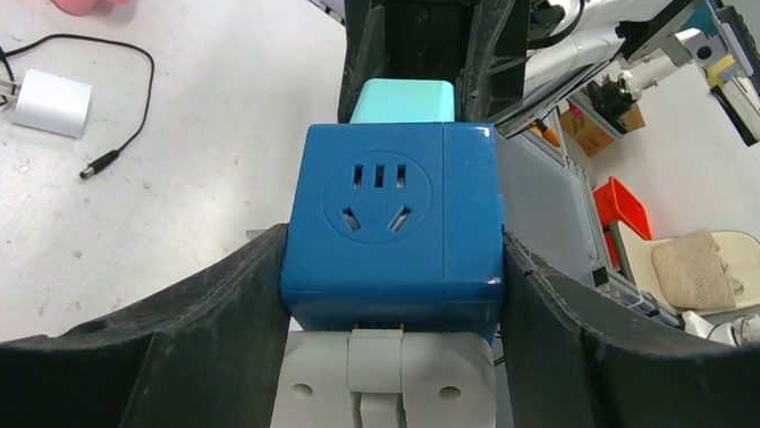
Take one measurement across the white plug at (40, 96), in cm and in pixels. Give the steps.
True span ≈ 4.1 cm
Edge pixels: (32, 128), (46, 74)
Span in pixels = sqrt((46 - 32)^2 + (128 - 74)^2) = 56 px
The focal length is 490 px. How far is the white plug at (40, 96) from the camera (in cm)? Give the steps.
Distance from the camera = focal length * true span / span in pixels = 490 * 4.1 / 56 = 35.9 cm
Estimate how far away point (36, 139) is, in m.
0.362
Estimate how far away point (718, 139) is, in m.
2.490
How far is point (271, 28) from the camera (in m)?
0.620
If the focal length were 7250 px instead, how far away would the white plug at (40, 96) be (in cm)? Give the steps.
Distance from the camera = focal length * true span / span in pixels = 7250 * 4.1 / 56 = 530.8 cm
